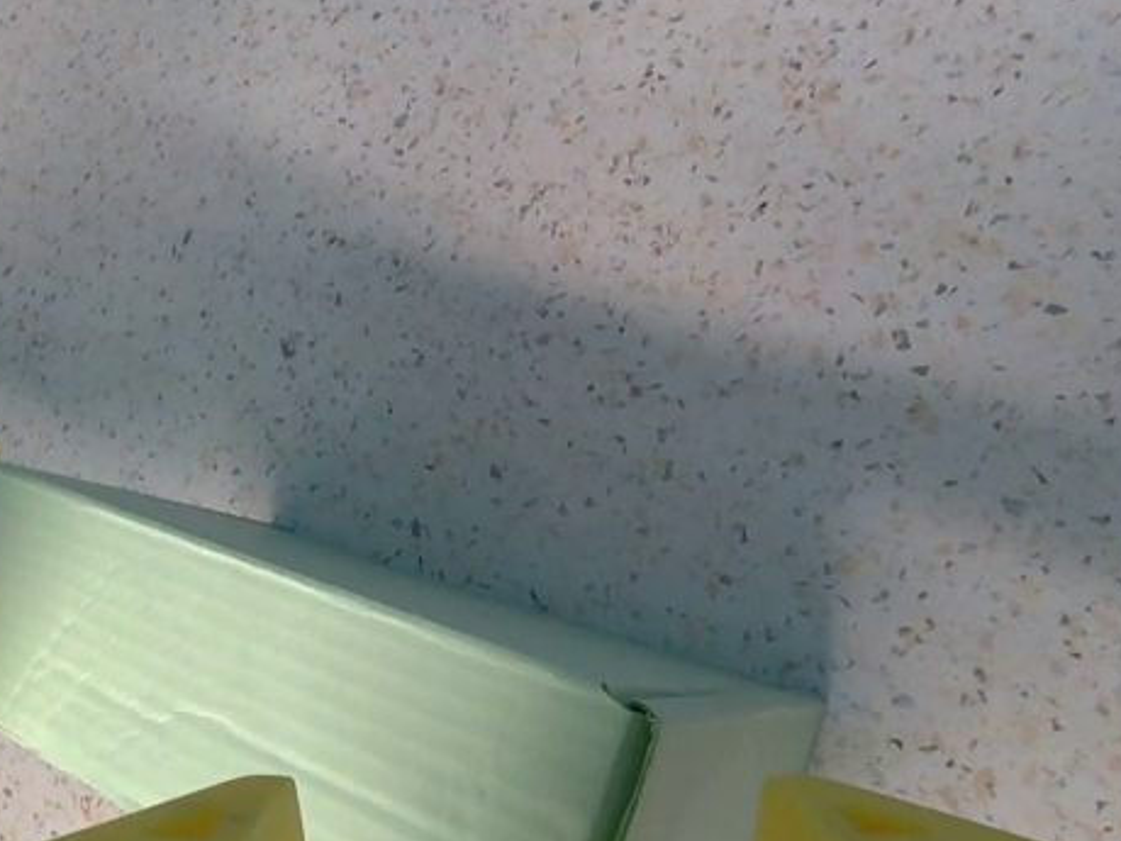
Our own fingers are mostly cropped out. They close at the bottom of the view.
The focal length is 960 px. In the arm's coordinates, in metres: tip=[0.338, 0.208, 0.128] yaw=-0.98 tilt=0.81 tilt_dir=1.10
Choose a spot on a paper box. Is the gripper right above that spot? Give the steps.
Paper box: at (527, 788)
Where the gripper would land: (594, 804)
Offset right in the picture ~ -0.009 m
Offset up in the picture ~ 0.001 m
Picture right, in the arm's axes = (cos(yaw), sin(yaw)) = (cos(-0.98), sin(-0.98)) = (0.557, -0.830)
Picture up, in the arm's axes = (-sin(yaw), cos(yaw)) = (0.830, 0.557)
Move = offset right * picture right + offset up * picture up = -0.009 * (0.557, -0.830) + 0.001 * (0.830, 0.557) = (-0.004, 0.008) m
Goal = tip + move = (0.338, 0.208) + (-0.004, 0.008) = (0.334, 0.216) m
Distance to move = sqrt((-0.004)**2 + 0.008**2) = 0.009 m
Lined up (within 0.02 m)? 0.009 < 0.02, so yes
